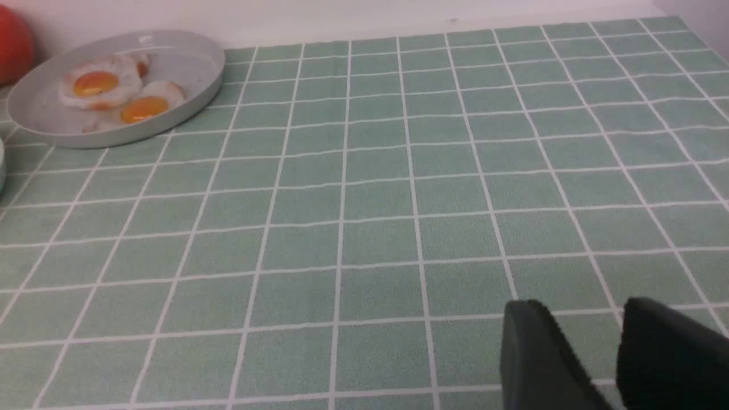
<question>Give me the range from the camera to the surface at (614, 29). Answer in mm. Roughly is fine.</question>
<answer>515mm or so.</answer>
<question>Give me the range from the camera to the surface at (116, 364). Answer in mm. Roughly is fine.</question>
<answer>270mm or so.</answer>
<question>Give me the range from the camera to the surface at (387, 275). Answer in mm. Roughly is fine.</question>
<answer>301mm or so.</answer>
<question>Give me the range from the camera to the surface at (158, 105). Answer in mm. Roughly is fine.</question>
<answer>455mm or so.</answer>
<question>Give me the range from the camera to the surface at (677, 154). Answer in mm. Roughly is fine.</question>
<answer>364mm or so.</answer>
